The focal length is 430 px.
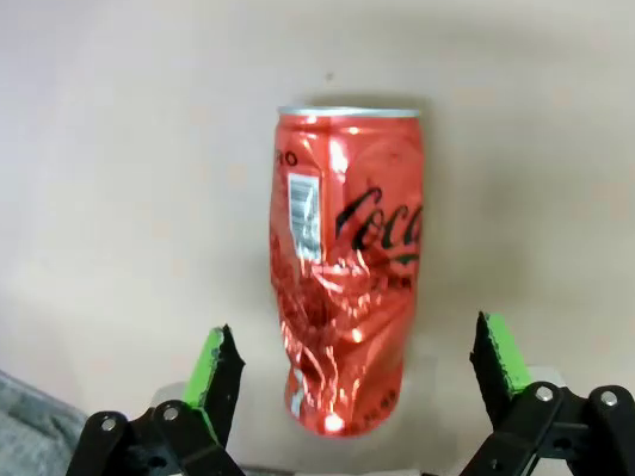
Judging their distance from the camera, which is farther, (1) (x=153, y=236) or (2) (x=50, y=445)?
(2) (x=50, y=445)

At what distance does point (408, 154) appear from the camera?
13.4cm

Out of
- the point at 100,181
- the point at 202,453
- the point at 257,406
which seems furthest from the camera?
the point at 257,406

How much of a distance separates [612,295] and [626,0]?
0.14 meters

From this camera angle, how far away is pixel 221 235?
0.650 ft

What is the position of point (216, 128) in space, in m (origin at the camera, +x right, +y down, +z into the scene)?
(-0.045, -0.048, 0.184)

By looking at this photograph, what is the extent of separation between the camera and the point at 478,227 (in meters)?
0.18

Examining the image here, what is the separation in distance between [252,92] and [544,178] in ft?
0.42

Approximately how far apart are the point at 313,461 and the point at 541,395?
0.576ft

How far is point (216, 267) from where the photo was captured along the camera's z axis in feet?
0.67

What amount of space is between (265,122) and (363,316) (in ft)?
0.30

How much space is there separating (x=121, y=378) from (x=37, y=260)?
0.290ft

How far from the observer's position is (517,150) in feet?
0.54

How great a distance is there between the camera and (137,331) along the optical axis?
226mm

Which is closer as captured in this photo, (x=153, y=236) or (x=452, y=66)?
(x=452, y=66)

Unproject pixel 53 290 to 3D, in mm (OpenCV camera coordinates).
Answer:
(-162, 33, 232)

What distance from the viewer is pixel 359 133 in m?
0.13

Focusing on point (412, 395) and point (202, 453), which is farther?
point (412, 395)

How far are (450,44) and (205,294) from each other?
0.16 meters

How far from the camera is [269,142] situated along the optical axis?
7.13 inches

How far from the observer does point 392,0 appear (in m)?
0.15

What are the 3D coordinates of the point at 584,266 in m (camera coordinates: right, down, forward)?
(0.121, 0.014, 0.172)

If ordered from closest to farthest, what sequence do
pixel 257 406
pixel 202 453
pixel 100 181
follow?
pixel 202 453, pixel 100 181, pixel 257 406
